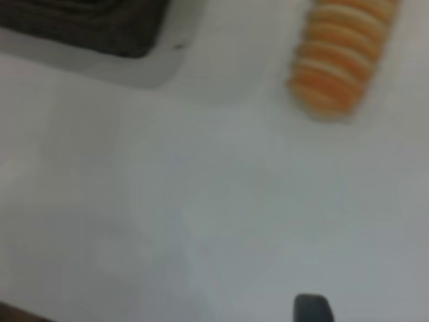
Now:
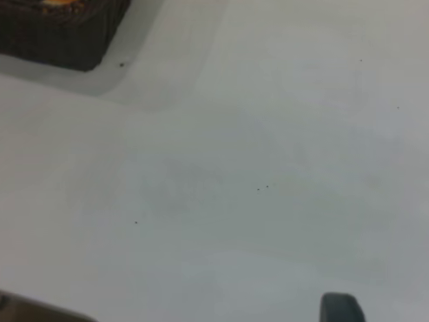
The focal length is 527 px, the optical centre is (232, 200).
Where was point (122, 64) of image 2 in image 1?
[178, 46]
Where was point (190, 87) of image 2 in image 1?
[258, 73]
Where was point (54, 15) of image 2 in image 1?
[86, 16]
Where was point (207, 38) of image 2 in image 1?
[279, 3]
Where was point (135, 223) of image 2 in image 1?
[196, 251]
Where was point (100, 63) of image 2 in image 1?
[152, 46]
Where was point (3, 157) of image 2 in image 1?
[53, 171]
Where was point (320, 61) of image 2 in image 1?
[426, 27]
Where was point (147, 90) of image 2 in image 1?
[207, 79]
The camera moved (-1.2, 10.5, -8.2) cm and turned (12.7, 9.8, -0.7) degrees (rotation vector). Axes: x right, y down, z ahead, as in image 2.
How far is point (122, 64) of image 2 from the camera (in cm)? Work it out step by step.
In image 1: (178, 46)
Lens distortion: small
Without the rotation = (178, 46) rotated by (-12.7, -9.8, 0.7) degrees = (89, 163)
Disparity in y = 163 - 64 = 99 px
Pixels from centre = 163 - 200 = -37 px
Depth = (focal length * move down - pixels from centre * move ahead) / disparity = (527 * 10.5 - (-37) * (-8.2)) / 99 = (5533.5 - 303.4) / 99 = 5230.1 / 99 = 52.8 cm
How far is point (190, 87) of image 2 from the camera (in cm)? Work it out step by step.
In image 1: (258, 73)
Lens distortion: small
Without the rotation = (258, 73) rotated by (-12.7, -9.8, 0.7) degrees = (169, 192)
Disparity in y = 192 - 87 = 105 px
Pixels from centre = 192 - 200 = -8 px
Depth = (focal length * move down - pixels from centre * move ahead) / disparity = (527 * 10.5 - (-8) * (-8.2)) / 105 = (5533.5 - 65.6) / 105 = 5467.9 / 105 = 52.1 cm
